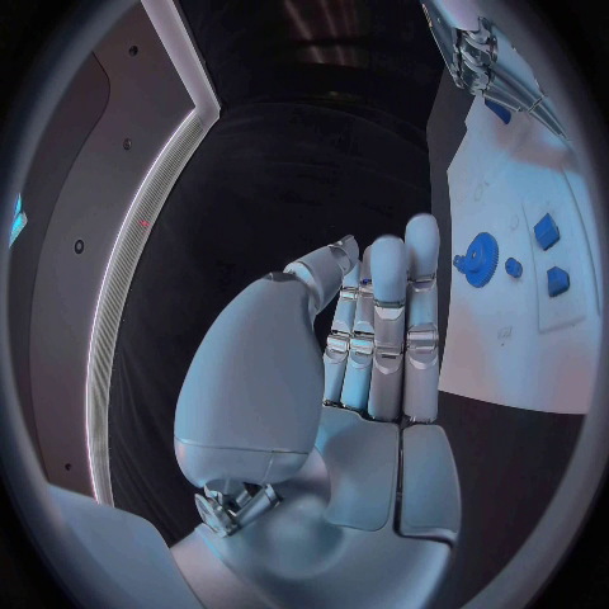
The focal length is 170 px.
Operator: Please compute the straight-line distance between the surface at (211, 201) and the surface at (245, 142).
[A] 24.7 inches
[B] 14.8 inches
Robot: [B]
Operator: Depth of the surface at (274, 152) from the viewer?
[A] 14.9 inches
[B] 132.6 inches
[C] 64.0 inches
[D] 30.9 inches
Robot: [D]
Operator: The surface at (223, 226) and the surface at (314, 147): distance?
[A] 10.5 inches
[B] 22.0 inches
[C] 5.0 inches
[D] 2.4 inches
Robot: [B]
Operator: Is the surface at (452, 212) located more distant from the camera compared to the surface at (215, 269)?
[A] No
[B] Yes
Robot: [A]
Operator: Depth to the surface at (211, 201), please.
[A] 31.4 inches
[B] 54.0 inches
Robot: [A]
